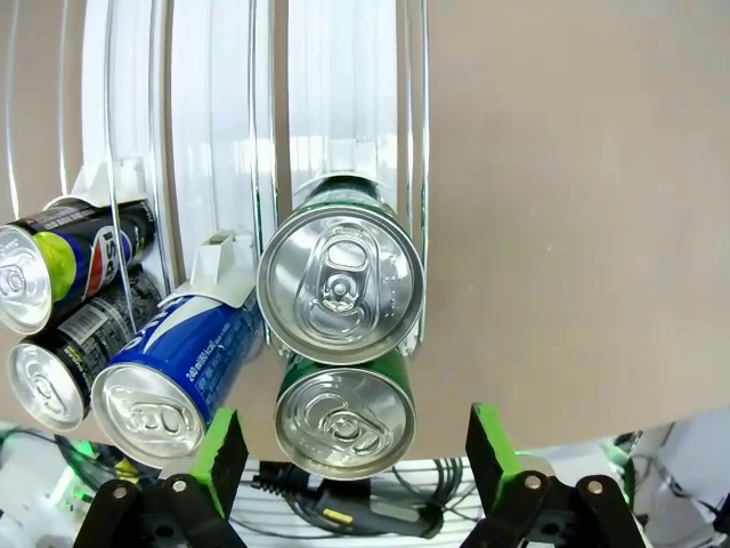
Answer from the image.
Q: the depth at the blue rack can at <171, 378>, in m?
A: I'd say 0.136 metres.
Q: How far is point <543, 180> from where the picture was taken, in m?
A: 0.253 metres, roughly.
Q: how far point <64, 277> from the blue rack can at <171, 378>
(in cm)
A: Best guess: 7.4 centimetres.
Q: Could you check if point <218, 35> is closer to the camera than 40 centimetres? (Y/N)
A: Y
